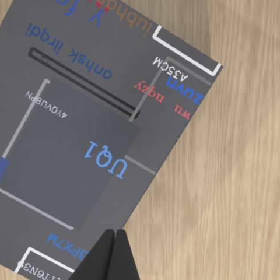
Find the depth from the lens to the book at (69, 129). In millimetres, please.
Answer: ~207 millimetres
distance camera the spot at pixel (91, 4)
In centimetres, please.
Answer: ~19.5 centimetres
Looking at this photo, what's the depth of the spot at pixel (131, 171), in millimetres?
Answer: ~212 millimetres
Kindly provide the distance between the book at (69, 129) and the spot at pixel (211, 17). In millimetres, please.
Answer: ~119 millimetres
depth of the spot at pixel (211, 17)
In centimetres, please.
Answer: ~23.0 centimetres
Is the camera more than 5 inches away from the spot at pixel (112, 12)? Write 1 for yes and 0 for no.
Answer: 1
